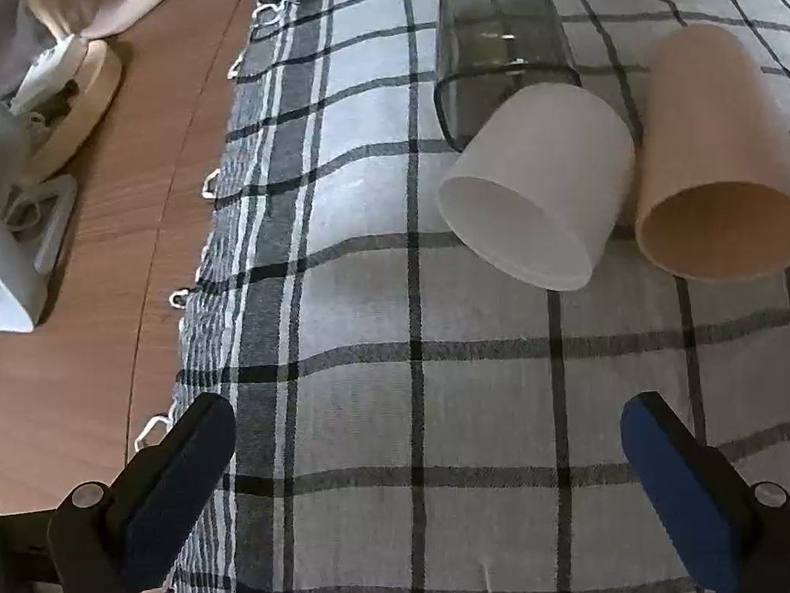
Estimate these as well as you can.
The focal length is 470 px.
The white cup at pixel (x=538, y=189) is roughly 5.9 cm across.
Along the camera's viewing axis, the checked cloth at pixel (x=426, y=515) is 16.9 cm out.
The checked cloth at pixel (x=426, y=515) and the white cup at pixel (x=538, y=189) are 13.1 cm apart.
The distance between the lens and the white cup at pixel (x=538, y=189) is 14.7 cm.
